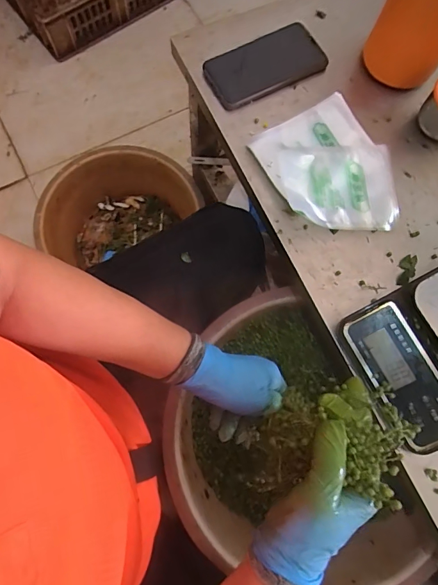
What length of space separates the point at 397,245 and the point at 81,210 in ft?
2.33

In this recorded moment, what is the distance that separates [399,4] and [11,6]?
1.19 metres

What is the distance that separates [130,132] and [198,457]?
0.85 metres

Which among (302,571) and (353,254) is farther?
(353,254)

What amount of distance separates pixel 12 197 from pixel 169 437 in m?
0.82

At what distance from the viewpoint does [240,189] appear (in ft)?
2.22

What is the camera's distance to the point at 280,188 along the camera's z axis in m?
0.46

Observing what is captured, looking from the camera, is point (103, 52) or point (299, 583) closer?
point (299, 583)

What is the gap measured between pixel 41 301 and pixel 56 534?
0.17 meters

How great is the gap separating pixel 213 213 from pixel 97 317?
224mm

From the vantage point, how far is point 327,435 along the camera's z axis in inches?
11.36

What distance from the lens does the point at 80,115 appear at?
3.431ft

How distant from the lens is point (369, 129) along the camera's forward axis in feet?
1.63

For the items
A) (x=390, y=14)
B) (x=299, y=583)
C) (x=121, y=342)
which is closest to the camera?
(x=299, y=583)

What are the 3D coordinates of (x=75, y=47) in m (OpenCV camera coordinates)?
(-0.397, -0.676, 1.076)

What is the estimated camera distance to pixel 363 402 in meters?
0.34

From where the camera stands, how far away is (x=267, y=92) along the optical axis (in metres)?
0.51

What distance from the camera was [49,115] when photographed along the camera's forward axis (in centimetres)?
105.0

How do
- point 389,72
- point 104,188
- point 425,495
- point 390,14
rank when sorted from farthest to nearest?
point 104,188 > point 389,72 > point 390,14 > point 425,495

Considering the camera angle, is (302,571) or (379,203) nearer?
(302,571)

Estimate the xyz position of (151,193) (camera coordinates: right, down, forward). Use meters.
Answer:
(-0.164, -0.240, 0.948)

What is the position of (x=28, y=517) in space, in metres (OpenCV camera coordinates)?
(-0.104, 0.123, 0.213)

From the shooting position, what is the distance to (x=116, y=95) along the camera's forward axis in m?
1.07
